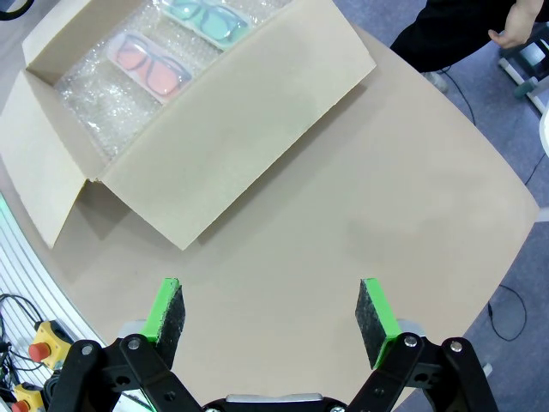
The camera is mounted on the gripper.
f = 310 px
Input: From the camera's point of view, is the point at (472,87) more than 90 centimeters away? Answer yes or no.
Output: yes
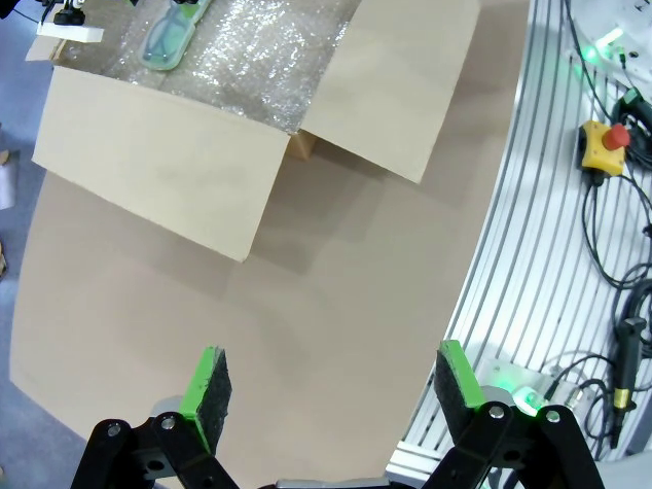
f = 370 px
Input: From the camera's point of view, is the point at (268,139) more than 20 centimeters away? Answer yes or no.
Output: yes
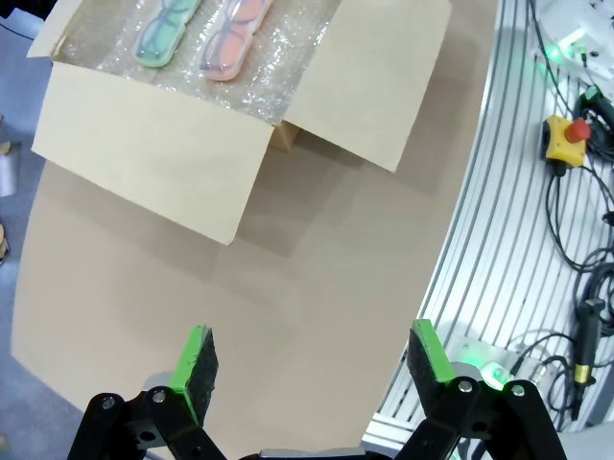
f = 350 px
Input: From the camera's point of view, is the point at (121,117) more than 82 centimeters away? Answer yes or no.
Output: no
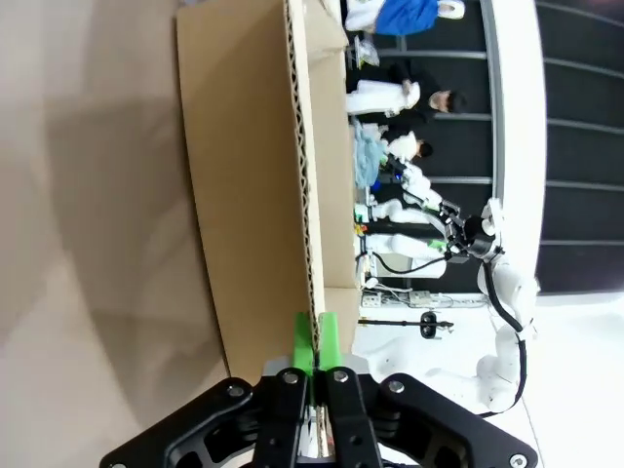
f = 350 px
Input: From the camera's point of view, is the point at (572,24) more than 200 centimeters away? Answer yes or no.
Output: yes
